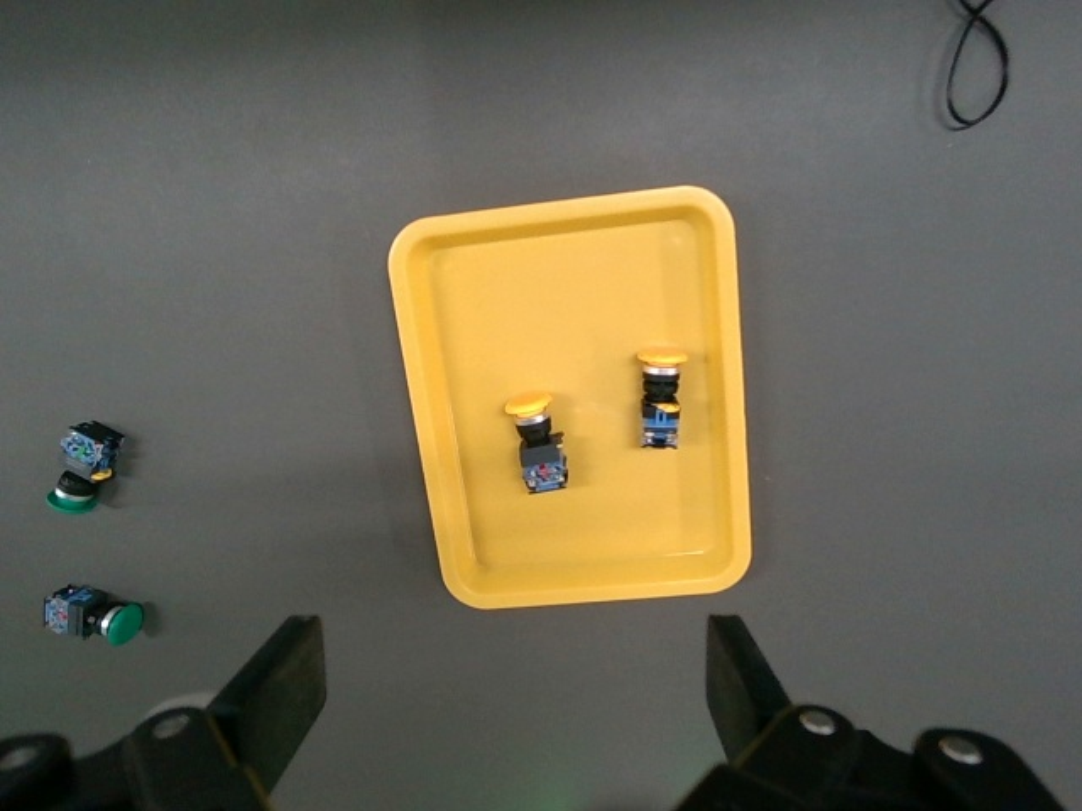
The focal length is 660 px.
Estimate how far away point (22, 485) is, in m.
0.622
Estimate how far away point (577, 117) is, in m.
0.501
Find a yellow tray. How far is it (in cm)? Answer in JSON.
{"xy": [546, 294], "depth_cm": 53.4}
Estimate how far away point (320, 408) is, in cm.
57.8
